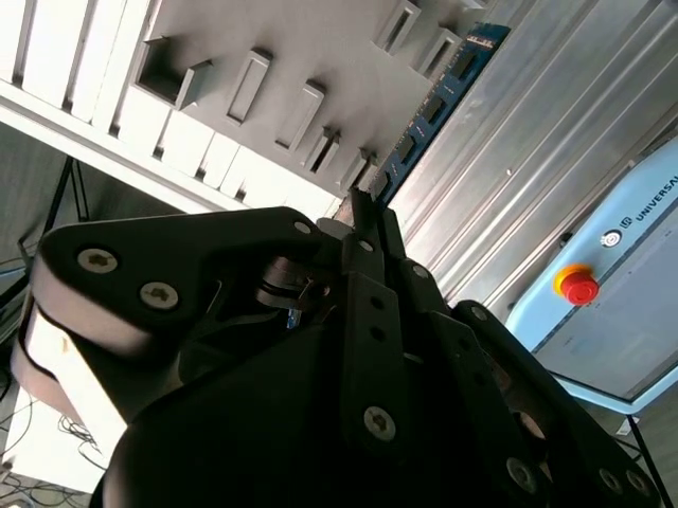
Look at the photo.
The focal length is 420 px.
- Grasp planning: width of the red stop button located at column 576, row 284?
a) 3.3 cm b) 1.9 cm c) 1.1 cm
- a)
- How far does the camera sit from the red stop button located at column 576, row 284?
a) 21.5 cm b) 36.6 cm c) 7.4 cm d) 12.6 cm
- b)
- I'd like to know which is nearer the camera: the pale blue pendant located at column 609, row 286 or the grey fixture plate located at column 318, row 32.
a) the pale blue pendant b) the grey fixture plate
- b)
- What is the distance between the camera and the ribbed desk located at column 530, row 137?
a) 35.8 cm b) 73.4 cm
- a)
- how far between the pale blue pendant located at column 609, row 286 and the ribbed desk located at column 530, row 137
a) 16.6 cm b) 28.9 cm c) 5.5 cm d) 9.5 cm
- a)
